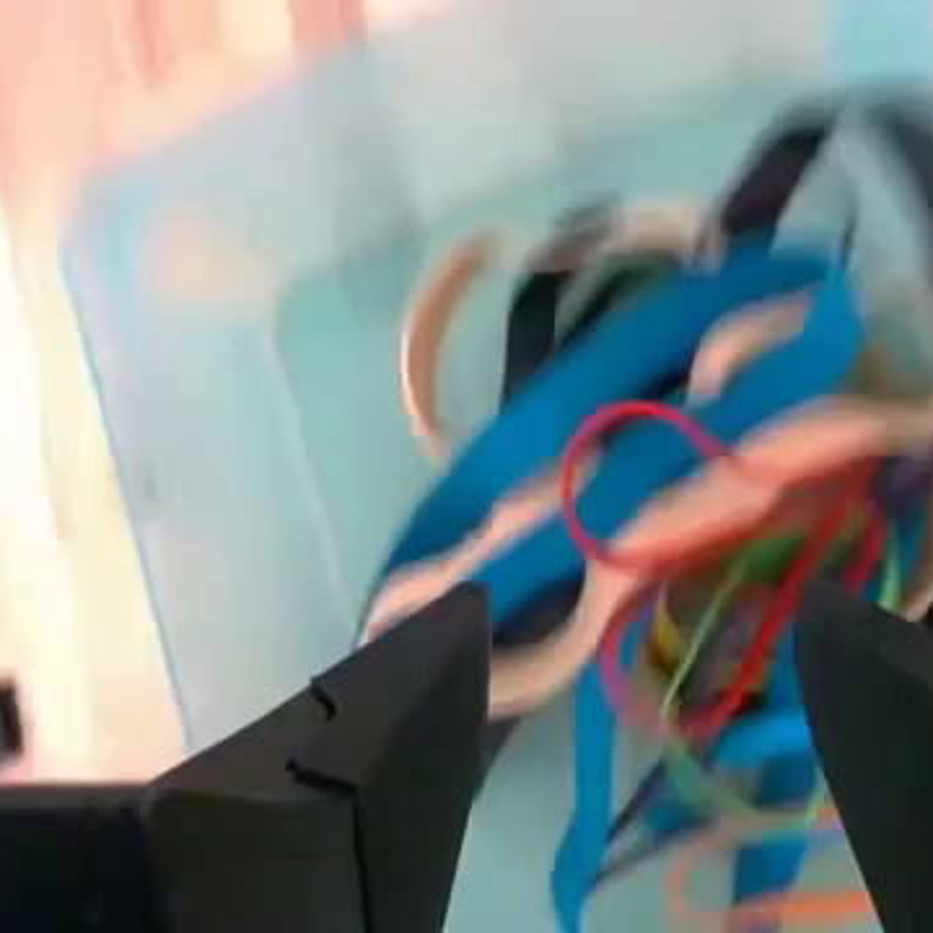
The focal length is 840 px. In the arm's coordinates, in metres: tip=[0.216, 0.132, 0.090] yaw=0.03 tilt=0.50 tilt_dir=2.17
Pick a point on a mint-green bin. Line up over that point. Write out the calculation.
Mint-green bin: pixel (252, 242)
Spot straight below the gripper: (696, 581)
Gap right in the picture ≈ -0.136 m
Gap up in the picture ≈ 0.094 m
Picture right, in the arm's axes = (cos(yaw), sin(yaw)) = (cos(0.03), sin(0.03)) = (1.000, 0.030)
Picture up, in the arm's axes = (-sin(yaw), cos(yaw)) = (-0.030, 1.000)
Move = gap right × picture right + gap up × picture up = -0.136 × (1.000, 0.030) + 0.094 × (-0.030, 1.000) = (-0.139, 0.090) m
Target = tip + move = (0.216, 0.132) + (-0.139, 0.090) = (0.077, 0.222) m
Distance to move = √((-0.139)² + 0.090²) = 0.166 m
Lined up before the move (within 0.02 m)? 0.166 ≥ 0.02, so no
